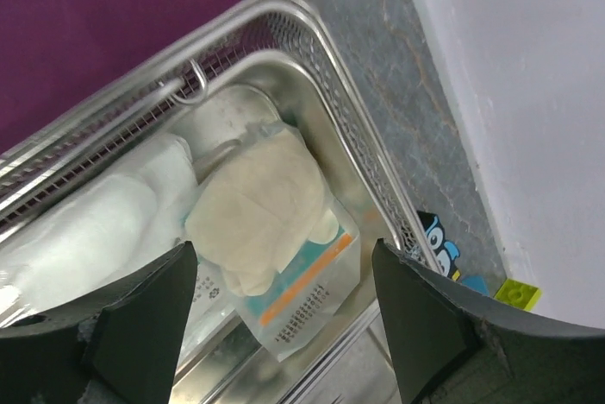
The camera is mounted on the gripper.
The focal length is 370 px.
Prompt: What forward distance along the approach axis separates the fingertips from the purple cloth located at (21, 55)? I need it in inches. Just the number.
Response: 3.1

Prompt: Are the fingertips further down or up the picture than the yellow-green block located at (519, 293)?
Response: Up.

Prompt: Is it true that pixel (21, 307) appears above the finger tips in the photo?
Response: No.

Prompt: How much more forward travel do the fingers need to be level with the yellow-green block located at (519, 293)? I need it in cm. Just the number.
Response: 8.6

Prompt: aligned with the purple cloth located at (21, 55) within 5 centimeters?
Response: No.

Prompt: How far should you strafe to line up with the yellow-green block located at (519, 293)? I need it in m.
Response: right: 0.233

